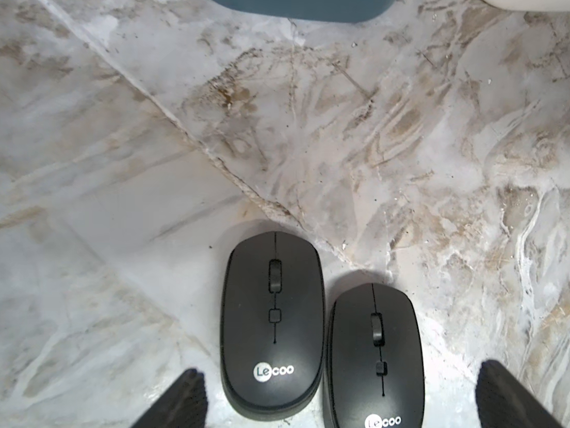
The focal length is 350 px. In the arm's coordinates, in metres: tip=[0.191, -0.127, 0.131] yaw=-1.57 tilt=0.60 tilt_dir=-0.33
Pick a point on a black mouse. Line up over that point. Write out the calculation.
Black mouse: at (274, 279)
Going straight down, the gripper lands at: (296, 304)
Error right in the picture: about -0.012 m
Error up in the picture: about 0.013 m
Picture right, in the arm's axes = (cos(yaw), sin(yaw)) = (cos(-1.57), sin(-1.57)) = (0.001, -1.000)
Picture up, in the arm's axes = (-sin(yaw), cos(yaw)) = (1.000, 0.001)
Move = error right * picture right + error up * picture up = -0.012 * (0.001, -1.000) + 0.013 * (1.000, 0.001) = (0.013, 0.012) m
New position = tip + move = (0.191, -0.127) + (0.013, 0.012) = (0.204, -0.115) m
Distance to move = sqrt(0.013^2 + 0.012^2) = 0.018 m
Lined up already (within 0.02 m)? 0.018 < 0.02, so yes
